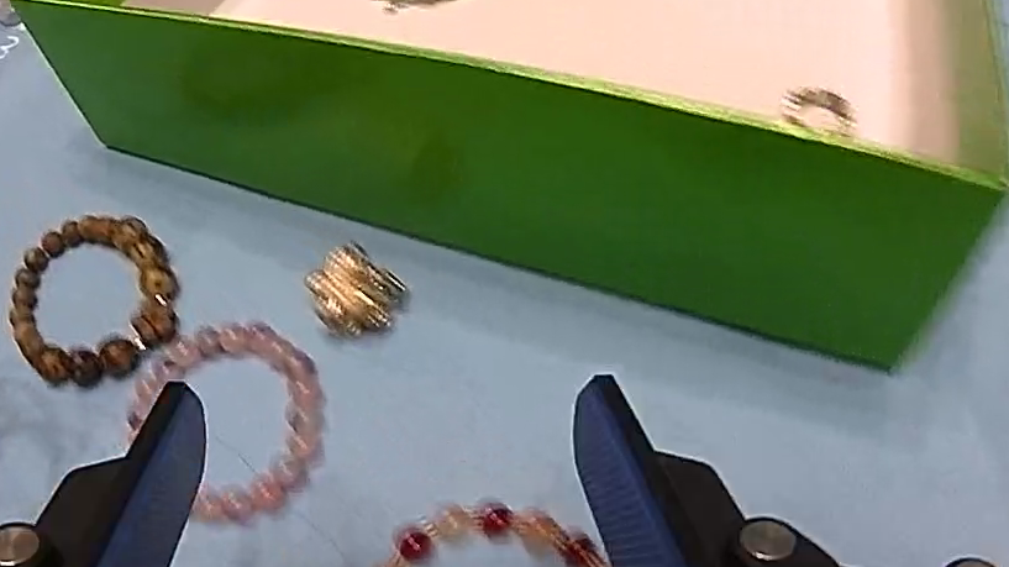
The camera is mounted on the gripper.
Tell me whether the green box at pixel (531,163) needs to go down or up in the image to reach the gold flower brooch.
Down.
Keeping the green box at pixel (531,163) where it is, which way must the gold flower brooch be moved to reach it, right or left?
Right.
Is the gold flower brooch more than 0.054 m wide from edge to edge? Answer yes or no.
No.
